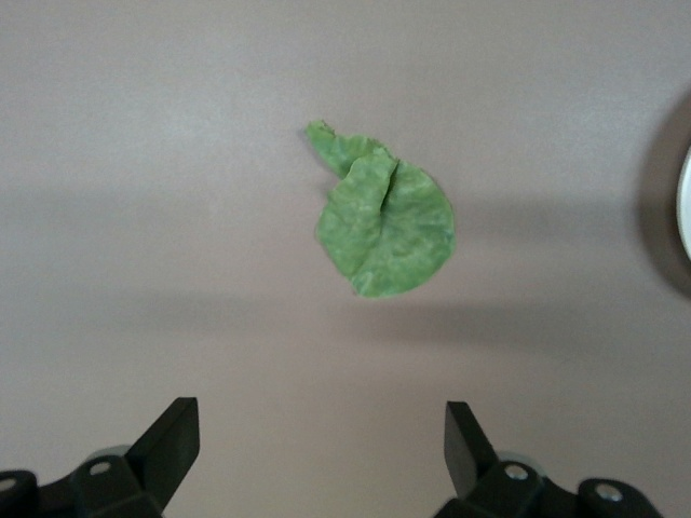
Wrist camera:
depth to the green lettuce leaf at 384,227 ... 32.9 cm
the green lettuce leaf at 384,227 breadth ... 9.7 cm
